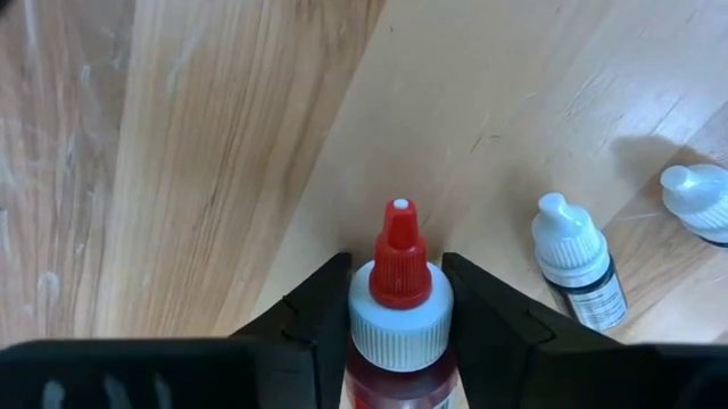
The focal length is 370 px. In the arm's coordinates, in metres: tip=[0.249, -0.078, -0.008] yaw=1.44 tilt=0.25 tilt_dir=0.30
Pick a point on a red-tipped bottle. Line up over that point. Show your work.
Red-tipped bottle: pixel (398, 298)
Spot straight below the gripper: (400, 272)
Error right in the picture ≈ -0.005 m
Error up in the picture ≈ 0.012 m, ignoring height (the point only appears below the landing spot because of the viewpoint)
Picture right, in the arm's axes = (cos(yaw), sin(yaw)) = (cos(1.44), sin(1.44)) = (0.130, 0.991)
Picture up, in the arm's axes = (-sin(yaw), cos(yaw)) = (-0.991, 0.130)
Move = error right × picture right + error up × picture up = -0.005 × (0.130, 0.991) + 0.012 × (-0.991, 0.130) = (-0.013, -0.003) m
New position = tip + move = (0.249, -0.078) + (-0.013, -0.003) = (0.236, -0.081) m
Length of the move = √((-0.013)² + (-0.003)²) = 0.013 m
Lined up before moving (within 0.02 m)? 0.013 < 0.02, so yes
